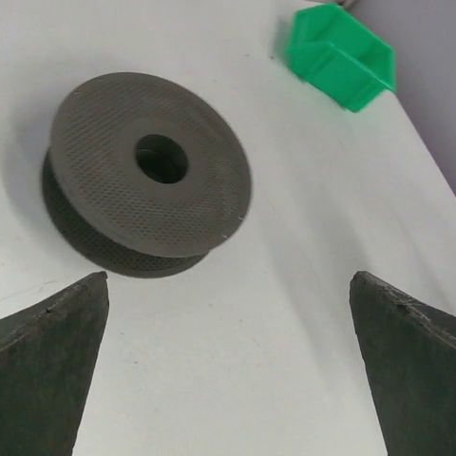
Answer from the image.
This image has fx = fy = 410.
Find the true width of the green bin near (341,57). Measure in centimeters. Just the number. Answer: 18.5
